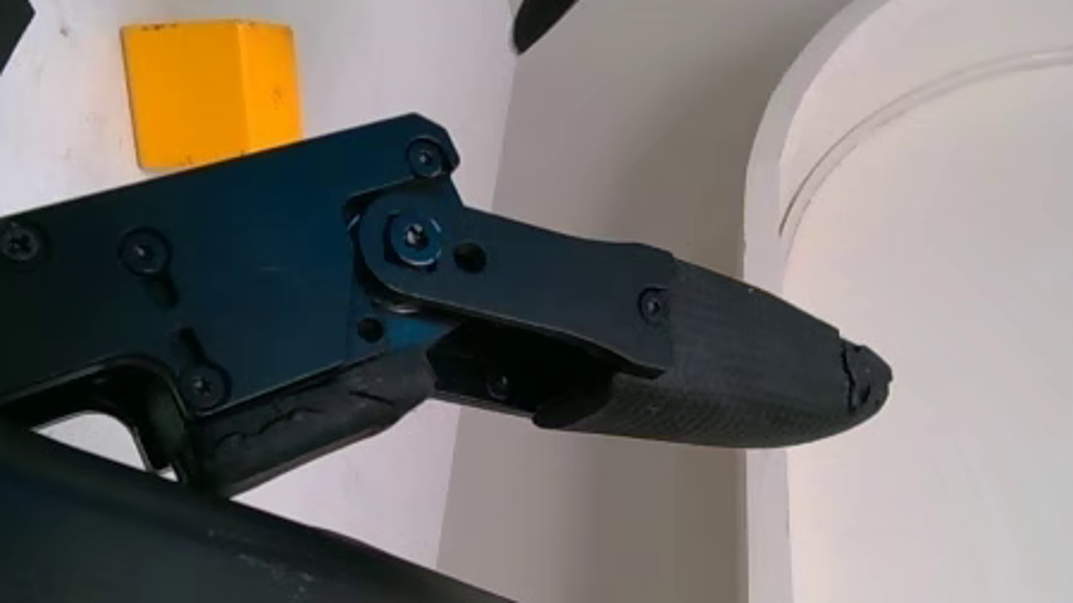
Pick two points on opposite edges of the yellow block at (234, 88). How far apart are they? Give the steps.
Real size ~ 5.8 cm
Edge pixels: (132, 99), (296, 83)
Apparent size = sqrt((296 - 132)**2 + (99 - 83)**2) = 165 px
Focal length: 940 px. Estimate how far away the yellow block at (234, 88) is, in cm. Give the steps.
Depth = focal length * real size / apparent size = 940 * 5.8 / 165 = 33.0 cm
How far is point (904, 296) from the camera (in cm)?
67.0
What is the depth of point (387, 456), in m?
0.557
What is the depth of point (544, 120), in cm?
83.5
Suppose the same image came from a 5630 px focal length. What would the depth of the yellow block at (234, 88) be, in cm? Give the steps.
Depth = focal length * real size / apparent size = 5630 * 5.8 / 165 = 197.9 cm
